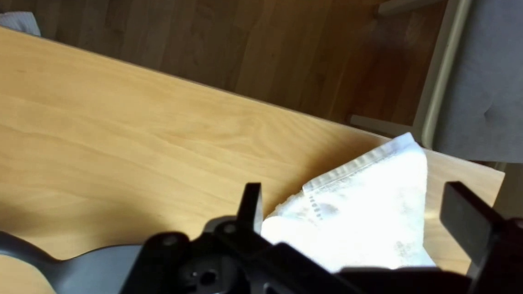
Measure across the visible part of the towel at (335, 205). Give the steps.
Real span ≈ 17.4 cm
Opposite edges: (274, 210), (425, 199)
Apparent span = √((425 − 274)² + (210 − 199)²) = 151 px
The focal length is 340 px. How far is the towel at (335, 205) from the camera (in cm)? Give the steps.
Depth = focal length × real span / apparent span = 340 × 17.4 / 151 = 39.2 cm
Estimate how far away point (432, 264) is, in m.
0.433
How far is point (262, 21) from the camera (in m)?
1.070
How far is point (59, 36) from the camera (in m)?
0.966
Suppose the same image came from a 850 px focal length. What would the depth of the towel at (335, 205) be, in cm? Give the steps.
Depth = focal length × real span / apparent span = 850 × 17.4 / 151 = 97.9 cm
